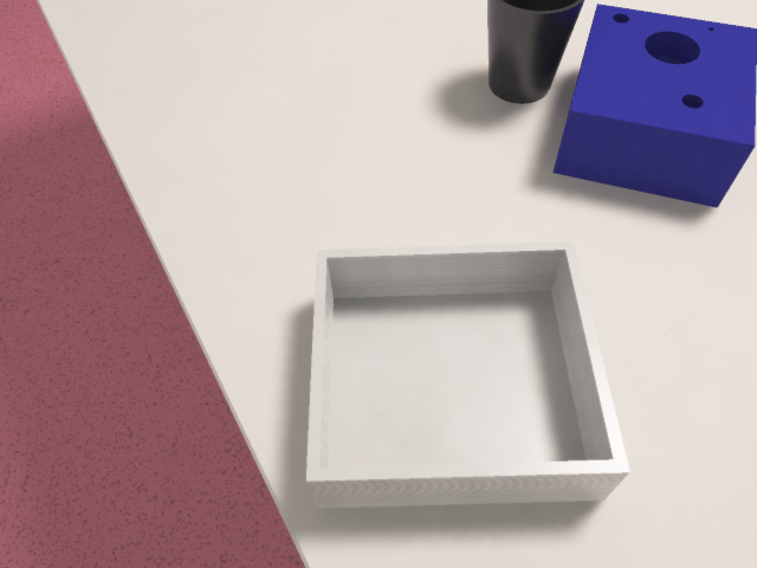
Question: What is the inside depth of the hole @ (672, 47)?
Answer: 2 cm

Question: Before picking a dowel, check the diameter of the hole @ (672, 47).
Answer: 4 cm

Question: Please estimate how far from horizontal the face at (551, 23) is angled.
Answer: 83°

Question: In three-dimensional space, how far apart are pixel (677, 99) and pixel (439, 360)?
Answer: 24 cm

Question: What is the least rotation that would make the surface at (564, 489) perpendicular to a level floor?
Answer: 0°

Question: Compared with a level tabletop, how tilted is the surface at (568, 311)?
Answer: 90°

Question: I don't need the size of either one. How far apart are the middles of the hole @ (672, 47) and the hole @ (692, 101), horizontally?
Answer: 6 cm

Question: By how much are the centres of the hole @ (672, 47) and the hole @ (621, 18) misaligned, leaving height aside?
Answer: 5 cm

